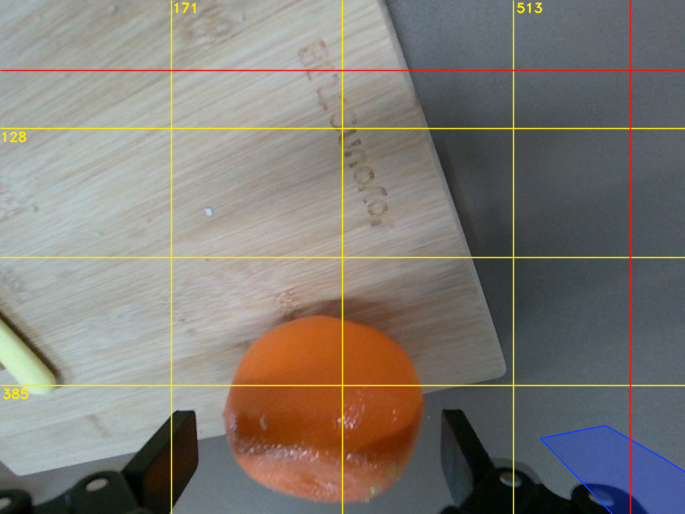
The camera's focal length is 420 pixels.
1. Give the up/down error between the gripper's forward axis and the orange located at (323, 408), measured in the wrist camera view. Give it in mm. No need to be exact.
up 16
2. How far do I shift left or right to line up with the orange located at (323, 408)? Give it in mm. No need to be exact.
right 3
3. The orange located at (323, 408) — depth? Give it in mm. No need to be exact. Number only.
136
